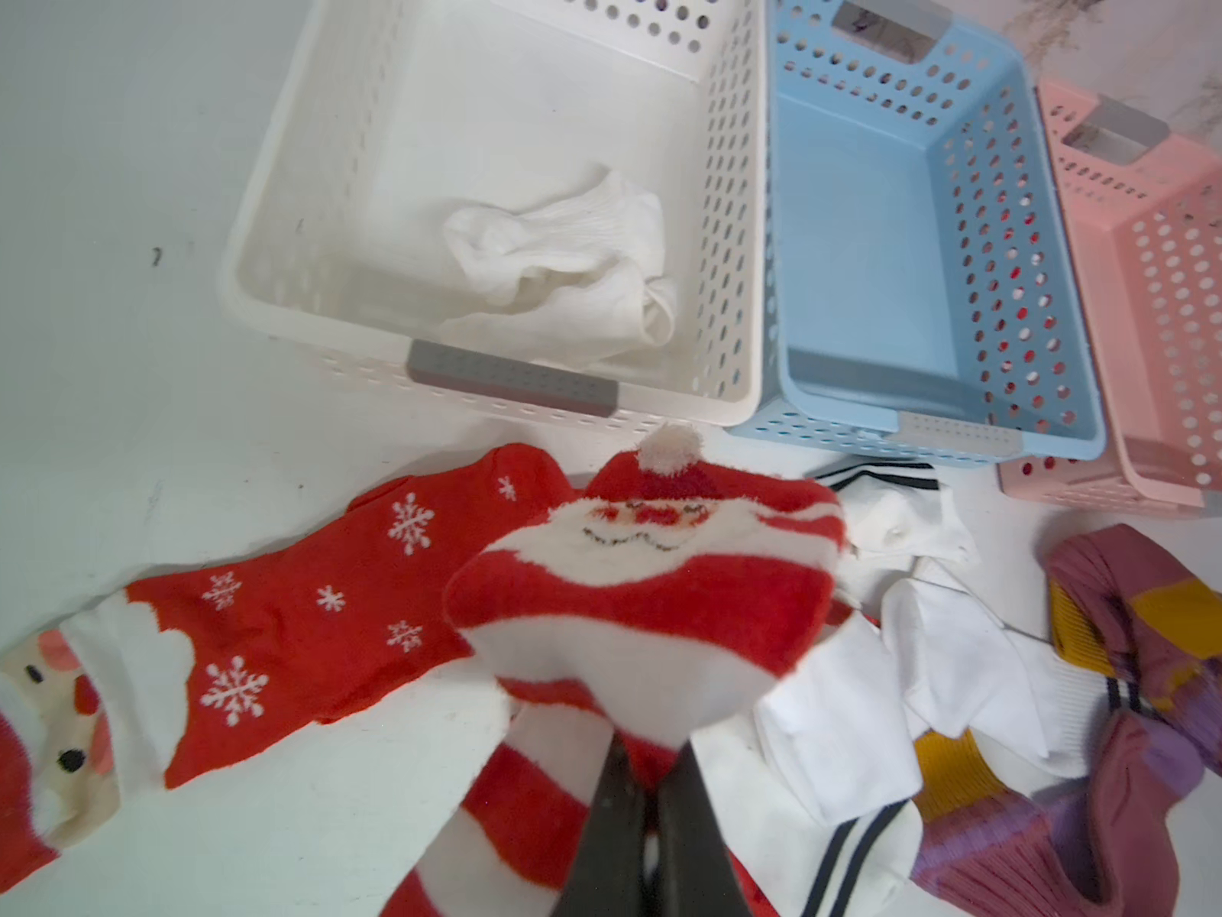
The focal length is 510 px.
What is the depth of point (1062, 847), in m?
0.310
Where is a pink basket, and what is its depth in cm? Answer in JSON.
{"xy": [1213, 444], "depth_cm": 40.9}
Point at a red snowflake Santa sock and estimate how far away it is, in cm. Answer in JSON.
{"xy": [215, 657], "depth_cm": 20.5}
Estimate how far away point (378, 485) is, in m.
0.252
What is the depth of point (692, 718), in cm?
8.1
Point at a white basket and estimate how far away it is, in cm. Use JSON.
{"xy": [444, 106], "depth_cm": 31.3}
